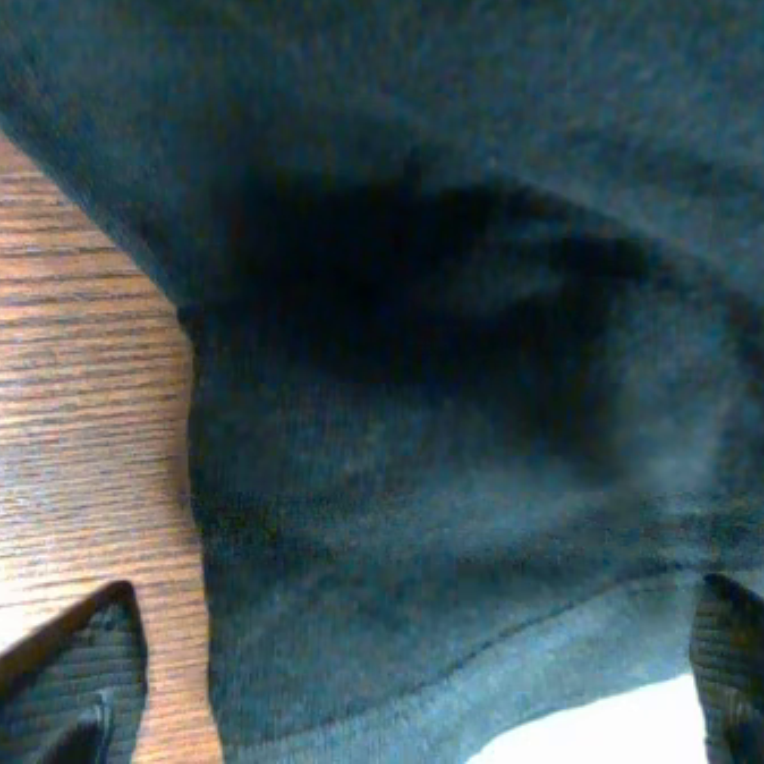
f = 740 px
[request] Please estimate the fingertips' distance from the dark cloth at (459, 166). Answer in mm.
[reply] The gap is 57mm.
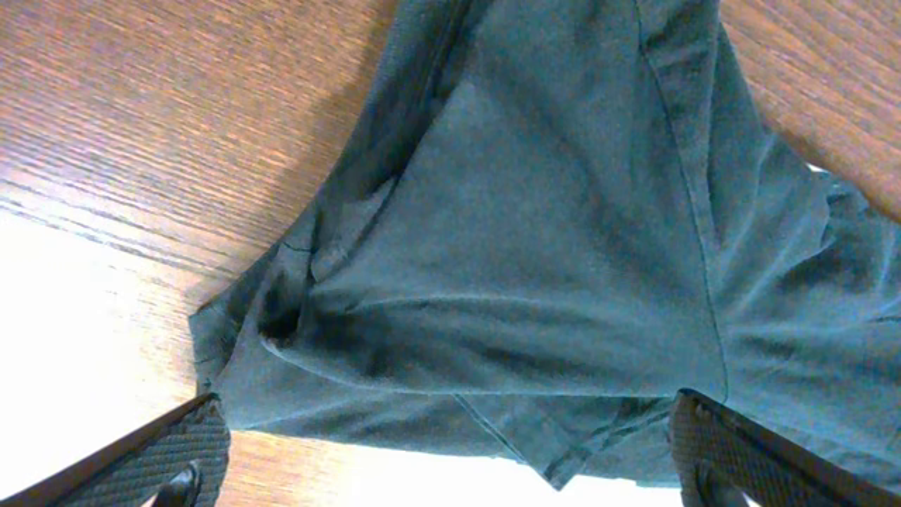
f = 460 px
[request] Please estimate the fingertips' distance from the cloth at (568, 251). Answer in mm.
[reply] The gap is 121mm.
